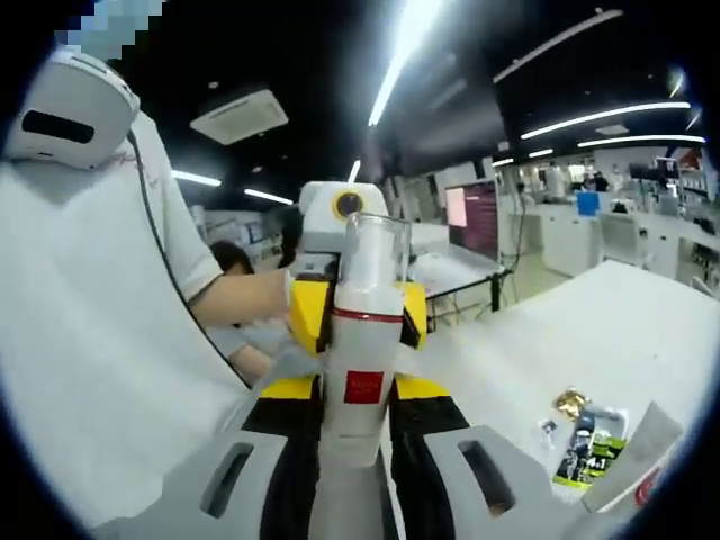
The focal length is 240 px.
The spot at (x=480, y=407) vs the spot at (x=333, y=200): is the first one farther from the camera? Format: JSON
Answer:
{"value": true}
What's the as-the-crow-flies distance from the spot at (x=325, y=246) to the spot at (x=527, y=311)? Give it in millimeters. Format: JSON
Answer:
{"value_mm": 649}
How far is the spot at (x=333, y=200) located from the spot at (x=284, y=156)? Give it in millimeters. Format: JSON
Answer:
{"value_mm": 4478}
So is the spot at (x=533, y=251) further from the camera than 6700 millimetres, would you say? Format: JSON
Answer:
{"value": false}
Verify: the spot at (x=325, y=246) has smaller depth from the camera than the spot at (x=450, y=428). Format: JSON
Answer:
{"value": false}
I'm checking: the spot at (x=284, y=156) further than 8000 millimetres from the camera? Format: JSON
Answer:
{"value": false}
